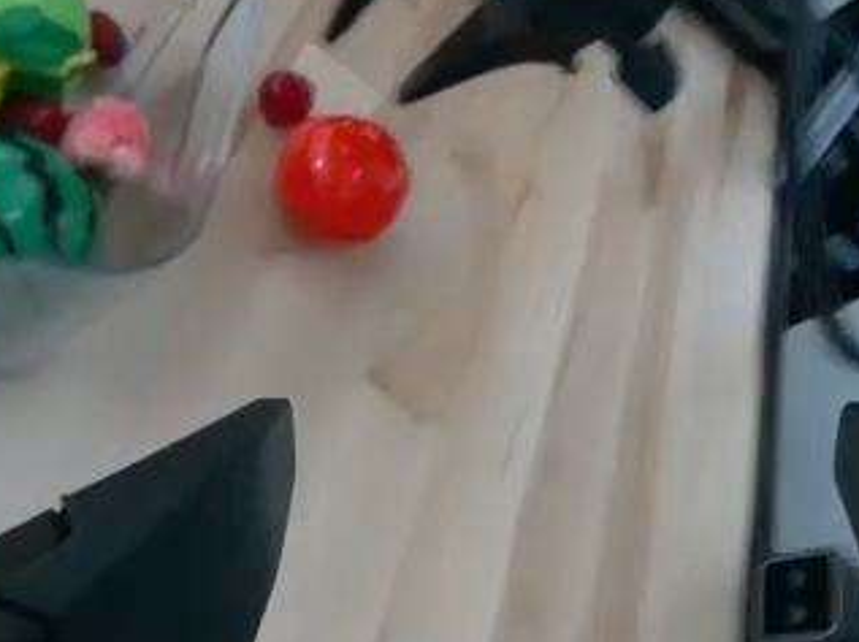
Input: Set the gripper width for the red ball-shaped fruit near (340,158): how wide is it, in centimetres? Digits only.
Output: 5.1
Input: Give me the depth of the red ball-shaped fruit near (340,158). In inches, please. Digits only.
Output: 13.5
